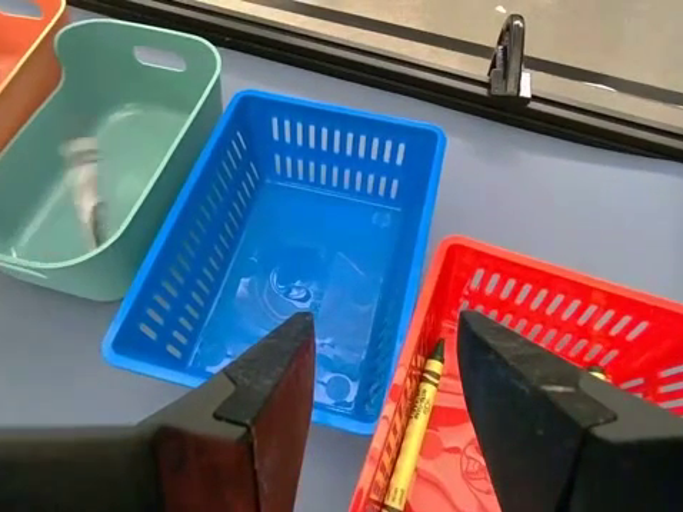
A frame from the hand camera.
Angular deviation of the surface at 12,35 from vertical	15°
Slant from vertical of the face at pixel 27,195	2°
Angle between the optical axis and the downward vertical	30°
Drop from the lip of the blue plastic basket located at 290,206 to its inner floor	0.056 m
